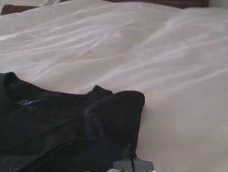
Which one is deeper in the image, point (99, 89) or the folded sleeve at (107, 115)?
I think point (99, 89).

Depth reading at point (84, 73)?
About 53.5 centimetres from the camera.

Where along the depth axis is point (71, 24), counting from the camera?
94.8 centimetres or so.

